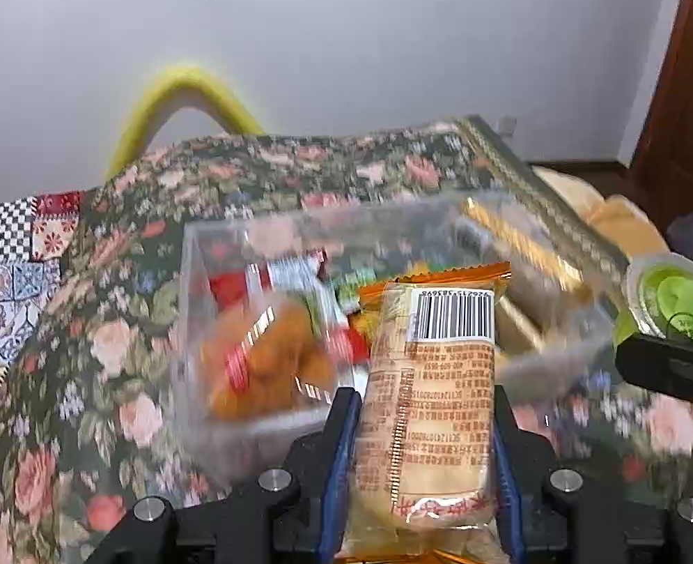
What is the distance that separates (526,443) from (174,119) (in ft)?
4.57

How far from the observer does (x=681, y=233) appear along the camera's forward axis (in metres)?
1.34

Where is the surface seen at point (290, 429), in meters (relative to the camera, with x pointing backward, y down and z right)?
(-0.191, 0.068, -0.028)

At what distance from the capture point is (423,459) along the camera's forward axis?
9.0 cm

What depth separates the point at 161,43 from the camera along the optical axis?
1059 millimetres

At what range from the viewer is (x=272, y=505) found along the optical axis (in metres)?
0.07

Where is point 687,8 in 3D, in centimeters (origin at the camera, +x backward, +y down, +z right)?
(-121.0, -133.4, 151.1)

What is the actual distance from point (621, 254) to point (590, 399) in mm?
198

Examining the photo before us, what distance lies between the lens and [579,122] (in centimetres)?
172.2

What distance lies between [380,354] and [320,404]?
9.2 cm

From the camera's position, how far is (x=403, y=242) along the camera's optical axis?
1.112 feet

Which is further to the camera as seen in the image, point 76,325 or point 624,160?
point 624,160

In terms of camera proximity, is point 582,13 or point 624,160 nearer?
point 582,13

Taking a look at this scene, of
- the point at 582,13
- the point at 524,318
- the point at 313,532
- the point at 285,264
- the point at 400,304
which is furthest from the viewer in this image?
the point at 582,13

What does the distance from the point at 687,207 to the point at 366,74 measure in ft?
5.30

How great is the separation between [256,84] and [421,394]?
1.36m

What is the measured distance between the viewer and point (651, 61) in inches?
60.04

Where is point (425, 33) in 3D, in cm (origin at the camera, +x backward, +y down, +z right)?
(-128.3, -85.6, 23.7)

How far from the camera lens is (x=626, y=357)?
117 millimetres

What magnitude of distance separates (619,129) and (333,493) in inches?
94.40

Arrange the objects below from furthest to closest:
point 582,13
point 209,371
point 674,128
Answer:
point 674,128, point 582,13, point 209,371

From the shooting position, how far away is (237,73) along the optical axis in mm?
1207

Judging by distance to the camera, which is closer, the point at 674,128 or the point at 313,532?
the point at 313,532
